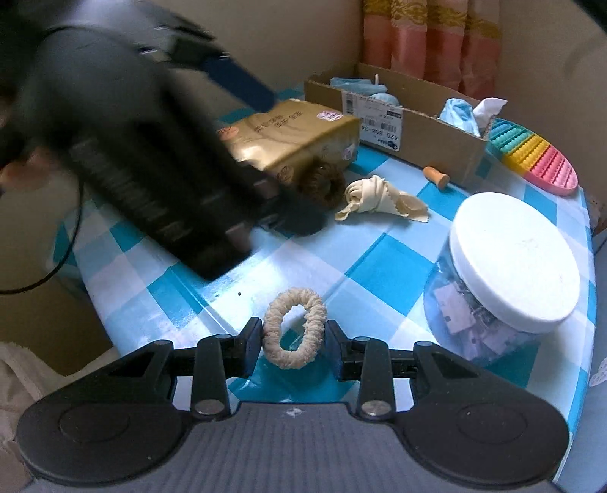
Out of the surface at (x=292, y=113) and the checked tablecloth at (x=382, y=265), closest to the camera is the checked tablecloth at (x=382, y=265).
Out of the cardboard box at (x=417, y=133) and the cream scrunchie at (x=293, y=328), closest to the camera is the cream scrunchie.
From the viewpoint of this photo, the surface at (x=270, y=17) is 35 centimeters away.
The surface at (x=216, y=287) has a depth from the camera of 21 centimeters.
